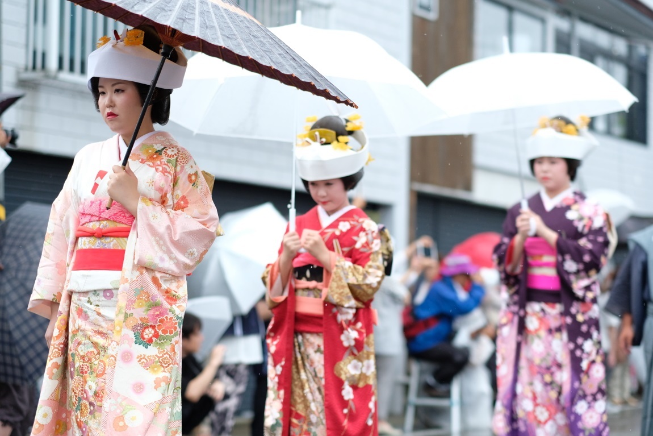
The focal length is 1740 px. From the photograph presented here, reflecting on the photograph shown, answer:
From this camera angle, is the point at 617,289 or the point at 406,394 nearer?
the point at 617,289

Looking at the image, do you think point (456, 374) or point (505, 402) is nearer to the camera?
point (505, 402)

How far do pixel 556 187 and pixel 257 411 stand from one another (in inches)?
132

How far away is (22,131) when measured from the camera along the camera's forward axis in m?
14.8

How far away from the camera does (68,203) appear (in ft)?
23.0

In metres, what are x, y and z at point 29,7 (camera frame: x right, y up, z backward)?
(-2.56, 1.82, -15.04)

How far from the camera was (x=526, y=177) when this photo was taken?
1171 inches

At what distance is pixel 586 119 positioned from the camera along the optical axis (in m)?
11.5

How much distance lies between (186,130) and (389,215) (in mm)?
6040

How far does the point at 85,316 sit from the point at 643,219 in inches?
767

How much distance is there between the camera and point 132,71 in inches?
264

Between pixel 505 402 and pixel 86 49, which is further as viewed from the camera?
pixel 86 49

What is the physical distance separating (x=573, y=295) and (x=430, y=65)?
14.0 m

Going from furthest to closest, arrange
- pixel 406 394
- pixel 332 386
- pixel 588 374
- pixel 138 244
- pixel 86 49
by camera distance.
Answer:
pixel 406 394, pixel 86 49, pixel 588 374, pixel 332 386, pixel 138 244

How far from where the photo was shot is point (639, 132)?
114 feet

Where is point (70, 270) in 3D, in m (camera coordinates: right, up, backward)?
(-1.00, -0.21, -6.78)

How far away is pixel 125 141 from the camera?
22.9ft

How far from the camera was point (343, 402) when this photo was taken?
857cm

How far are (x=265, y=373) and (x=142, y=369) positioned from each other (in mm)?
6942

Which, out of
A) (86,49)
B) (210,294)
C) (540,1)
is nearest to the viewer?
(210,294)

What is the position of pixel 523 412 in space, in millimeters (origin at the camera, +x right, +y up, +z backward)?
(1225, -1210, -10805)

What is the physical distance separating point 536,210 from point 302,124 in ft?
5.36

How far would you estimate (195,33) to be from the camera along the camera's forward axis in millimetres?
5617
